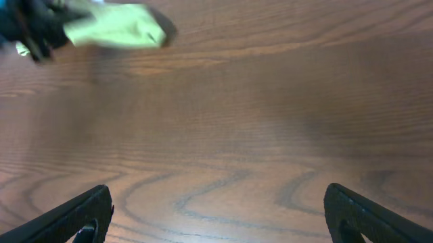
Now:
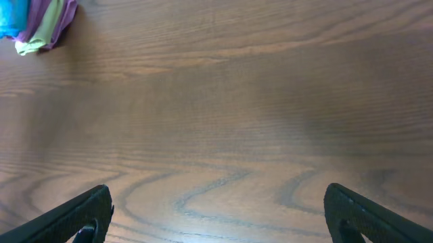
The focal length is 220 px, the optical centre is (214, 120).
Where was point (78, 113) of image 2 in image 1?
[78, 114]
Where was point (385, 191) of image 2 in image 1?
[384, 192]
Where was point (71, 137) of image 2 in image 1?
[71, 137]
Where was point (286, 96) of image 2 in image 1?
[286, 98]
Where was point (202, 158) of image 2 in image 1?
[202, 159]
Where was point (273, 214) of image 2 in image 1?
[273, 215]
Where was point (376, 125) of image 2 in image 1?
[376, 126]
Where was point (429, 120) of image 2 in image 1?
[428, 122]
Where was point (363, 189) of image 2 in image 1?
[363, 190]
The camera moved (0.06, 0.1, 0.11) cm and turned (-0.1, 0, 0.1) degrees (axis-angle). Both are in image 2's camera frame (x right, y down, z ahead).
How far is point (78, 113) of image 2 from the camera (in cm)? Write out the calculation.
Match in image 1: (78, 114)
Lens distortion: small
Without the rotation = (78, 114) rotated by (0.1, 0, -0.1) degrees = (78, 114)
Shift in y = 114 - 113 = 1 px, too small to triangulate
Estimated depth ~ 42.2 cm
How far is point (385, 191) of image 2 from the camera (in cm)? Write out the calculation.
Match in image 1: (384, 192)
Lens distortion: small
Without the rotation = (384, 192) rotated by (0.1, 0, -0.1) degrees = (384, 191)
Shift in x = 384 - 385 = -1 px, too small to triangulate
Estimated depth ~ 23.3 cm
